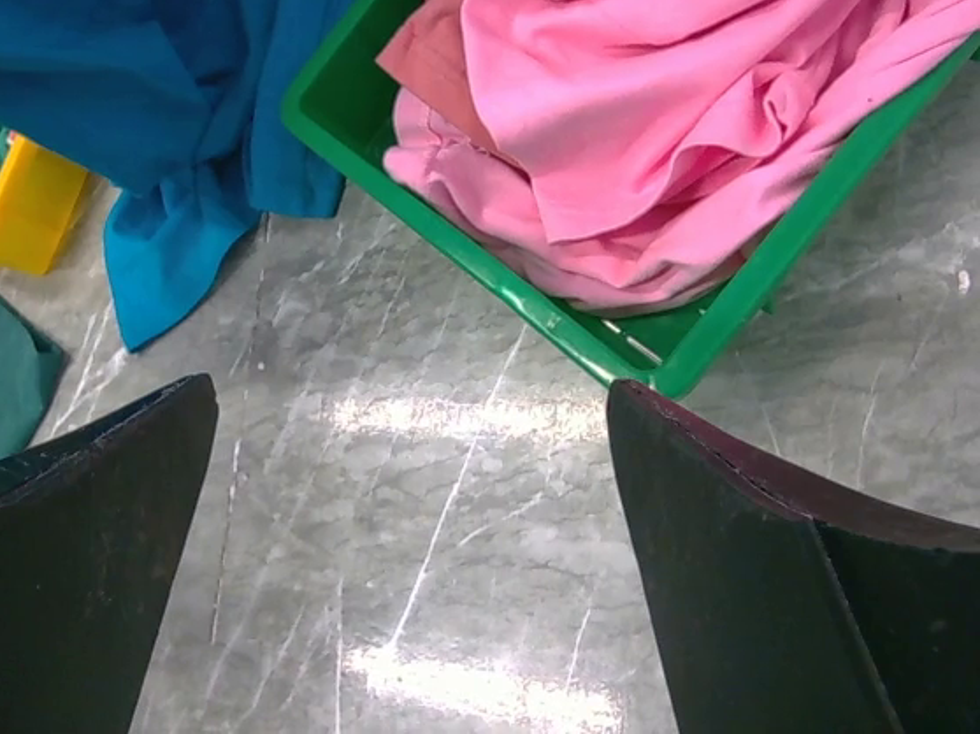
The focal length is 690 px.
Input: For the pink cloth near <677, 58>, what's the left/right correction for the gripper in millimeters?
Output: My estimate is 94 mm right.
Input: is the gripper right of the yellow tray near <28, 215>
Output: yes
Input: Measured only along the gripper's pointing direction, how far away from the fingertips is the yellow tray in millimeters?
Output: Approx. 273 mm.
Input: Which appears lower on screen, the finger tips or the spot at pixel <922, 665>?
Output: In the camera image, the spot at pixel <922, 665> appears lower than the finger tips.
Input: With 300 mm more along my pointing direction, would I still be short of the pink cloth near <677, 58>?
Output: no
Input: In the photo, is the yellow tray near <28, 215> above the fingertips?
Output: Yes.
